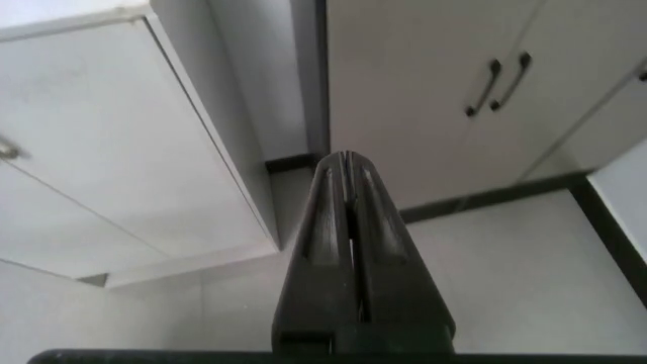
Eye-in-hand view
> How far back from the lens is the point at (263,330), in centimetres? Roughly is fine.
~93 cm
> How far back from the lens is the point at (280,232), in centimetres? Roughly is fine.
~109 cm
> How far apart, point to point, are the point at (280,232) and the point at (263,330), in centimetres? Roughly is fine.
~30 cm
